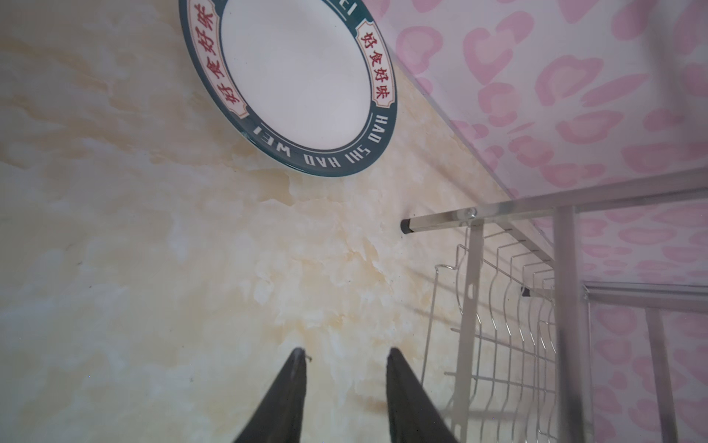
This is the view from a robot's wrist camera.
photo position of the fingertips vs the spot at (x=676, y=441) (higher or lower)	Higher
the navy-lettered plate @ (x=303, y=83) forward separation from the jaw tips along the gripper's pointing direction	19.7cm
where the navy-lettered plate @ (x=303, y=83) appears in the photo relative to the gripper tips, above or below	Above
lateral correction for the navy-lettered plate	Left
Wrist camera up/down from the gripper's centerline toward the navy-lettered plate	Up
